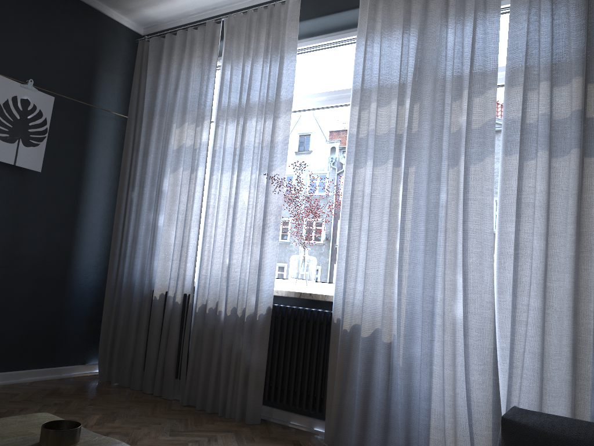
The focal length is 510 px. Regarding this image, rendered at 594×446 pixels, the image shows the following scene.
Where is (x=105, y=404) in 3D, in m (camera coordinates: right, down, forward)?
(-1.24, 1.12, 3.33)

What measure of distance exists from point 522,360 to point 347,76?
2.20 meters

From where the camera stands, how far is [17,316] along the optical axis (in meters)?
3.70

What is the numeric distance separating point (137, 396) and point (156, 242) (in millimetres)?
1117

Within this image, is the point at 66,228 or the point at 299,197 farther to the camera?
the point at 66,228

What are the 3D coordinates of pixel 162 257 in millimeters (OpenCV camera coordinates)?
(-993, 194, 3804)

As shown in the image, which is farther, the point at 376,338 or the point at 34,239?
the point at 34,239

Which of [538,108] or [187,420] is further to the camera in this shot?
[187,420]

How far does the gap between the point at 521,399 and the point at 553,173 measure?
1.07 m

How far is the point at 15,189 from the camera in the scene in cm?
367

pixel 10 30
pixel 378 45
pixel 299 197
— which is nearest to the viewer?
pixel 378 45

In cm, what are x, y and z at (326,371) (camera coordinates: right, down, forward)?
(17, 81, 298)

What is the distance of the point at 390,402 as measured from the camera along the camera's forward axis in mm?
2716

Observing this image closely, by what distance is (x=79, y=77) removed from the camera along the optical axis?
160 inches

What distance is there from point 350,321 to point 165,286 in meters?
1.56

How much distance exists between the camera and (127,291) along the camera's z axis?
399cm

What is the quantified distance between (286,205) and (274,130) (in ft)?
2.02

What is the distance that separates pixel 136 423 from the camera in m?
2.98

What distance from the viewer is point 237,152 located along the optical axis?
351 centimetres

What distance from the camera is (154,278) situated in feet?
12.8

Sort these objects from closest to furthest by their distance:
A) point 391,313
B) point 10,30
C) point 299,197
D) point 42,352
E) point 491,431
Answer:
point 491,431, point 391,313, point 299,197, point 10,30, point 42,352

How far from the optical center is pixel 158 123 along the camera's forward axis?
4.03m

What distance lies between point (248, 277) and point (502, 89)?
1.91 meters
